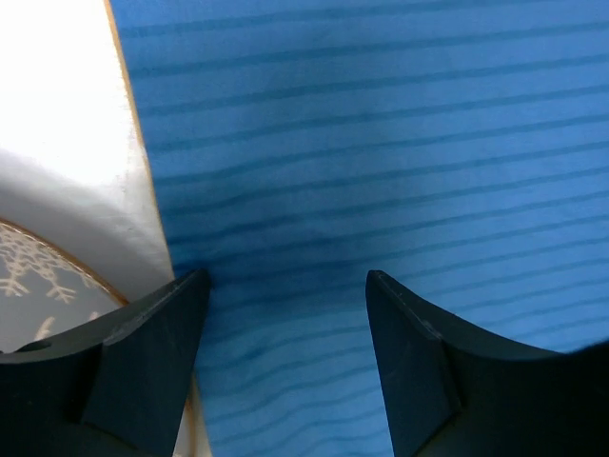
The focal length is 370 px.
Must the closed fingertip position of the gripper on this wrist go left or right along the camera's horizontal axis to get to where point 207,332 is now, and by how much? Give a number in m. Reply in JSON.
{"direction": "left", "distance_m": 0.032}

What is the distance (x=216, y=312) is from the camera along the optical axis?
15.0 cm

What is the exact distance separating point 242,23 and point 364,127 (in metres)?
0.054

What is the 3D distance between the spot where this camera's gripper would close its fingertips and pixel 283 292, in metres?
0.008

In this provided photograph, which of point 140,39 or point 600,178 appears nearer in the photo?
point 140,39

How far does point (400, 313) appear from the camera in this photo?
0.097 meters

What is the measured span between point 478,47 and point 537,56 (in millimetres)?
26

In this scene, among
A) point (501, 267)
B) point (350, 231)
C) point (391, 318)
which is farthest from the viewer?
point (501, 267)

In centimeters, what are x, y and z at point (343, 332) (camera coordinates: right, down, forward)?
(1.9, 4.4, 16.5)

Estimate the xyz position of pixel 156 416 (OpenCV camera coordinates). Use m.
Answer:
(-0.038, 0.048, 0.096)

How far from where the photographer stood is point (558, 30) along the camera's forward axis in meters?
0.138

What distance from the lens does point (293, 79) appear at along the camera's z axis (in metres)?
0.126

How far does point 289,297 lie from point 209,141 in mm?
69

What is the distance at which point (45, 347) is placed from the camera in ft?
0.233

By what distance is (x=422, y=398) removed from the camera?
0.080 metres

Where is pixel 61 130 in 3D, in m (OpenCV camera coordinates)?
(-0.080, -0.035, 0.123)

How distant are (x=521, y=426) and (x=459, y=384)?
0.012 m

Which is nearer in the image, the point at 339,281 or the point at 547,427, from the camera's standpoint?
the point at 547,427

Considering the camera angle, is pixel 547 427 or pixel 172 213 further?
pixel 172 213

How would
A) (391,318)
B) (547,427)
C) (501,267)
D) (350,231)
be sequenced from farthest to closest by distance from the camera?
1. (501,267)
2. (350,231)
3. (391,318)
4. (547,427)

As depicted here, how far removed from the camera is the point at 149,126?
0.401 ft

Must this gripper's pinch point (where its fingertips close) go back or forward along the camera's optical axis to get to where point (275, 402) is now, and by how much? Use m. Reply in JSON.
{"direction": "forward", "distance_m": 0.020}

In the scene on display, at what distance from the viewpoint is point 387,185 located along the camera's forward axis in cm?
14.7

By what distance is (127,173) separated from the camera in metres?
0.131

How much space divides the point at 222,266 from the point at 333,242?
45 mm

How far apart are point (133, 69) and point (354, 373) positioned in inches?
5.99

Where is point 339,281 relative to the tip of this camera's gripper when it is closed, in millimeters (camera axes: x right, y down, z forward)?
(22, 3, 7)
